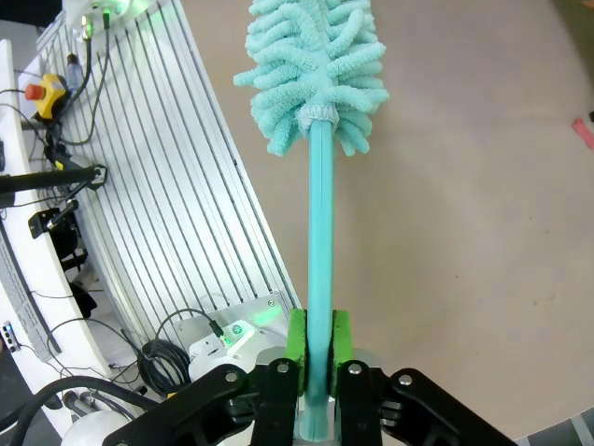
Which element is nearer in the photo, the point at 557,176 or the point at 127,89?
the point at 557,176

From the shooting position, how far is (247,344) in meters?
0.51

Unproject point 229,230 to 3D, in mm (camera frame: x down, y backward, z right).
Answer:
(12, -551, -112)

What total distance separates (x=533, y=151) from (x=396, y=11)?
7.97 inches

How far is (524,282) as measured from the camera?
305mm

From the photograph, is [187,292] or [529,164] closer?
[529,164]

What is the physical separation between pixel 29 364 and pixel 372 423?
1.14 m

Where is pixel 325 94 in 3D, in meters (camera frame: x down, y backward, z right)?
(-0.056, -0.141, 0.013)

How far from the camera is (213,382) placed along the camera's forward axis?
95 mm

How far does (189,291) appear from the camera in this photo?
59.7 cm

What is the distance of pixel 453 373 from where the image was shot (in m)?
0.35

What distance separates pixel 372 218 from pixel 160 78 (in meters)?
0.46

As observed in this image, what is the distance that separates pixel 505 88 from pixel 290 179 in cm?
25.0

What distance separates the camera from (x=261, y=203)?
0.37 meters

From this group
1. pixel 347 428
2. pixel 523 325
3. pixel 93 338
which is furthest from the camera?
pixel 93 338

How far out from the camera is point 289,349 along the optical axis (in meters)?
0.12

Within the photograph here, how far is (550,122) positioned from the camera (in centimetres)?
26.8

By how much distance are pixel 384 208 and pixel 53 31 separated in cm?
90.4

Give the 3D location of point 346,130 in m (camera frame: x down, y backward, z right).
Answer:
(-0.046, -0.162, 0.024)

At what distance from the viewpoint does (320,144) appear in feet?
0.44

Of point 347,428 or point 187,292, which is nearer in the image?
point 347,428

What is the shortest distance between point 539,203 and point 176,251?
0.56 metres

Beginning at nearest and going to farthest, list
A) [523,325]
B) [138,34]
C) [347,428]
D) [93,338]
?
[347,428]
[523,325]
[138,34]
[93,338]
